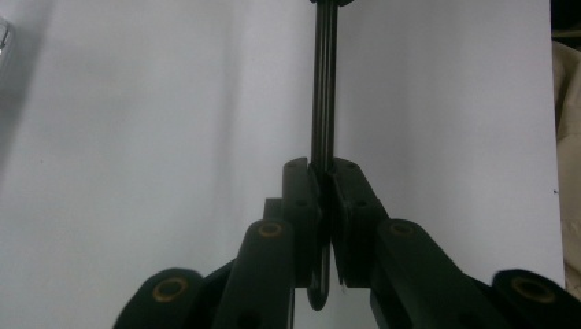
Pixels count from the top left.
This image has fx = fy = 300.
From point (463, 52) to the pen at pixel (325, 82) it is 133 millimetres.
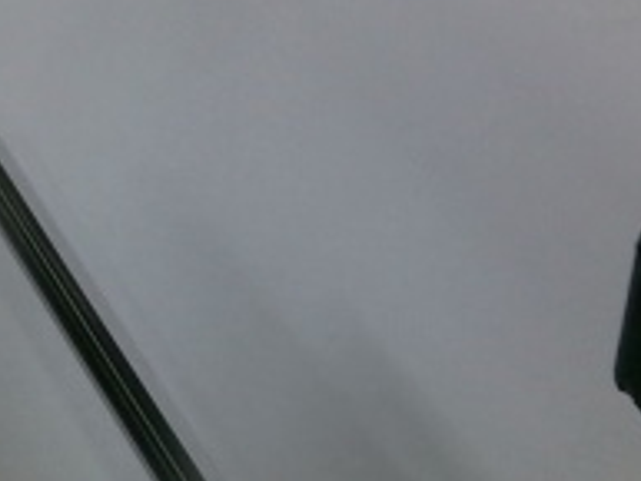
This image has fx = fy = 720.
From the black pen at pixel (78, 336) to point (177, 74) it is 69 millimetres.
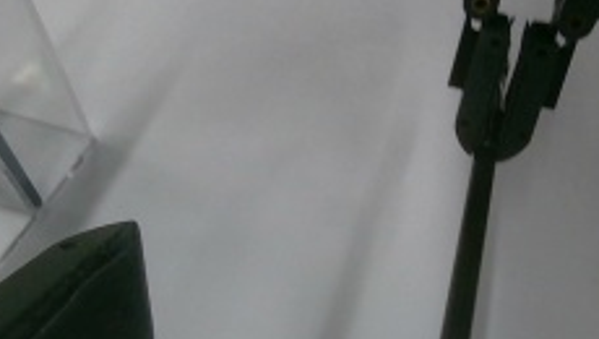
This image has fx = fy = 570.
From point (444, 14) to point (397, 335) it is 184 millimetres.
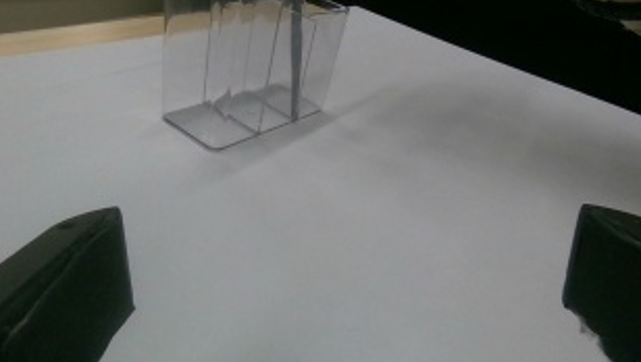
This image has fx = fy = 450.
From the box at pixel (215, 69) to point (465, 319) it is 197 millimetres.
